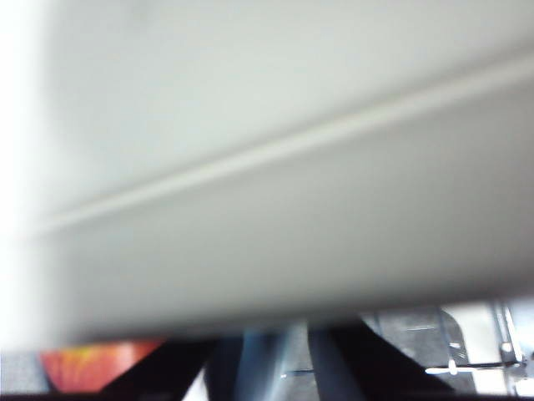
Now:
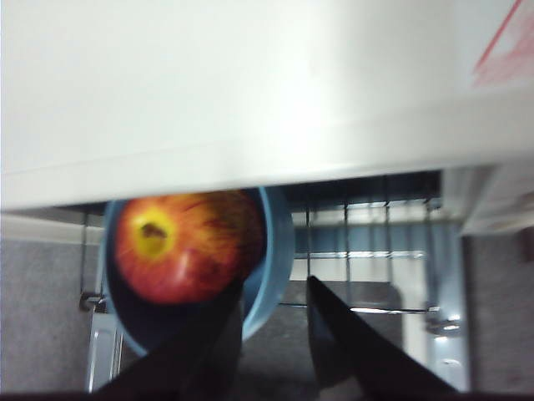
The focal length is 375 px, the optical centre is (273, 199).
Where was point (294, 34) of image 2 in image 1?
out of view
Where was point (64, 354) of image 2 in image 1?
out of view
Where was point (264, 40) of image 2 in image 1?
out of view
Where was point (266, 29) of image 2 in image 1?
out of view
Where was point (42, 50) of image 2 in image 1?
out of view
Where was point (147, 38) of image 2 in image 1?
out of view
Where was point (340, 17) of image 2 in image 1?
out of view
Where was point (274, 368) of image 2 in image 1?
out of view
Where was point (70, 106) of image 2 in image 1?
out of view
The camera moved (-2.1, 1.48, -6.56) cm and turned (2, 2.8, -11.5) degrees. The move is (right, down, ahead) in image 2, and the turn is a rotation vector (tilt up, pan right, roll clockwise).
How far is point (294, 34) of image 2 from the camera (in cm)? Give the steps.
In image 1: out of view, so can't triangulate
Depth by eye: about 9.6 cm
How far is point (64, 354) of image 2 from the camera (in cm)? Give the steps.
In image 1: out of view, so can't triangulate
Depth by eye: about 37.8 cm
